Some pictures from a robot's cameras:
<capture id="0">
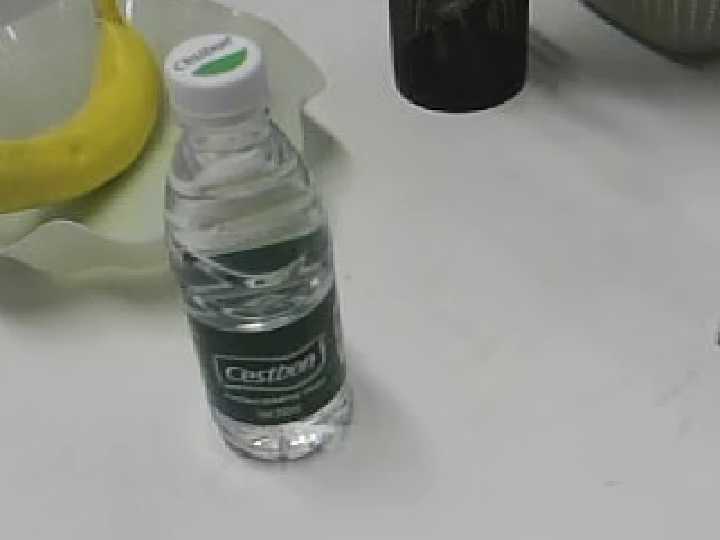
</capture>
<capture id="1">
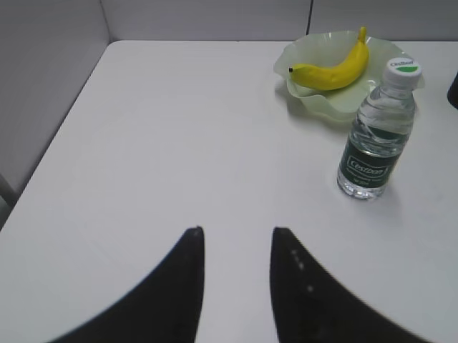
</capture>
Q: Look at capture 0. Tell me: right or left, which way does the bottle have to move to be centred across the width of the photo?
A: right
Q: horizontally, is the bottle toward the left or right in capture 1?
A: right
